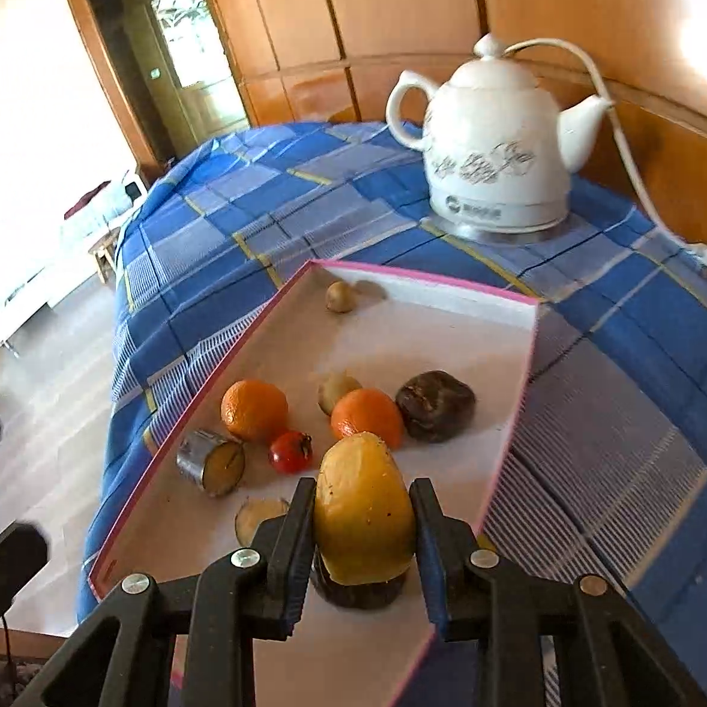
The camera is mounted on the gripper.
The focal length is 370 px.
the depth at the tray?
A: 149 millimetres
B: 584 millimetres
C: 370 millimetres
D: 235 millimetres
A
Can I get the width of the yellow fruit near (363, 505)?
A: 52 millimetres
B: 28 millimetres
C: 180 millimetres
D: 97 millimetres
B
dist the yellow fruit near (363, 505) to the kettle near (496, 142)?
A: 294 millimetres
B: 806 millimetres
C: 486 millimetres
A
